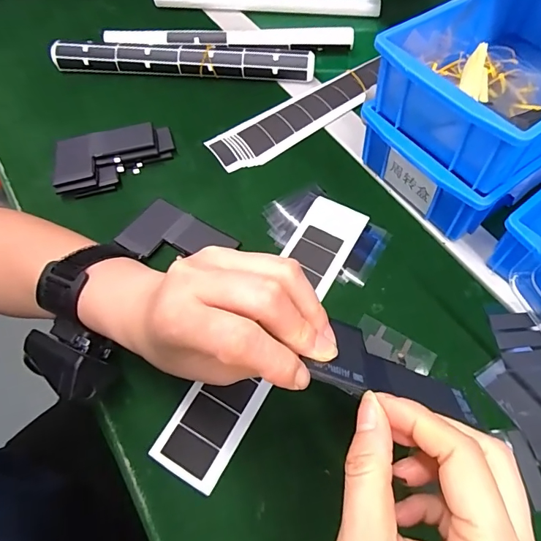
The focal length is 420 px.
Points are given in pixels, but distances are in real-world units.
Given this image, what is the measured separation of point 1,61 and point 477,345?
61.0cm

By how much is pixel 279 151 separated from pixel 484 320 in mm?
244

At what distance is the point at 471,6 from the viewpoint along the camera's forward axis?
333 mm

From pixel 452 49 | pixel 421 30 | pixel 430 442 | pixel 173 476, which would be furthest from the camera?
pixel 452 49

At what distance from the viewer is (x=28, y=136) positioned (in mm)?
448

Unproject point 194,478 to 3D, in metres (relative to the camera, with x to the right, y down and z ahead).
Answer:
(-0.049, 0.135, 0.280)

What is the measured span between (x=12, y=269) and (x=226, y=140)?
226 mm

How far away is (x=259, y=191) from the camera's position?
0.408 metres

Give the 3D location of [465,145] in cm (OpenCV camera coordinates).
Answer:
(13.8, -8.8, 28.6)

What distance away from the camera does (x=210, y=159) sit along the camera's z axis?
1.376ft

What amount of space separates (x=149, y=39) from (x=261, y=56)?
0.141 m

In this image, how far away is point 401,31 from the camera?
303 millimetres

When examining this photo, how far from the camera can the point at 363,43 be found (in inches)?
21.71

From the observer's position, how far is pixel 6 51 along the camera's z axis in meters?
0.522

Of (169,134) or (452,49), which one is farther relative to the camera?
(169,134)

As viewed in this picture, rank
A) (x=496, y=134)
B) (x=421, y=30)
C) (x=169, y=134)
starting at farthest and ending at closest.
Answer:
1. (x=169, y=134)
2. (x=421, y=30)
3. (x=496, y=134)

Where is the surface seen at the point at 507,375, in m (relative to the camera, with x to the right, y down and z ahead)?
(0.173, 0.076, 0.301)

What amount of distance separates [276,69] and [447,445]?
0.418 meters

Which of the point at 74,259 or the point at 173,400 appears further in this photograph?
the point at 173,400

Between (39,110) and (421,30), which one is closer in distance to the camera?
(421,30)

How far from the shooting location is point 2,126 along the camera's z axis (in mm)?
459

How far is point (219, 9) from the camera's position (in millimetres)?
543
